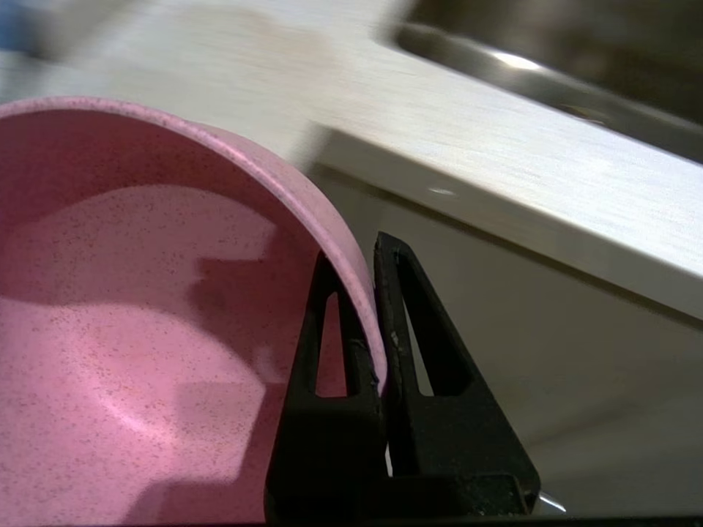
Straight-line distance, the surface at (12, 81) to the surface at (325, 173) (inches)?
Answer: 8.7
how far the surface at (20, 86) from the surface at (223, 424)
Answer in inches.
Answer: 11.2
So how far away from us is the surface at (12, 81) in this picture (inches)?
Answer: 12.3
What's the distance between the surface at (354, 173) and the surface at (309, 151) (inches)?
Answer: 1.5
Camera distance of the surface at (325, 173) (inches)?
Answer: 13.7
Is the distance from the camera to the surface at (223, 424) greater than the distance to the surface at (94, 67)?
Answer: no
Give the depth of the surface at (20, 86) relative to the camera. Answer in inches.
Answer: 12.2
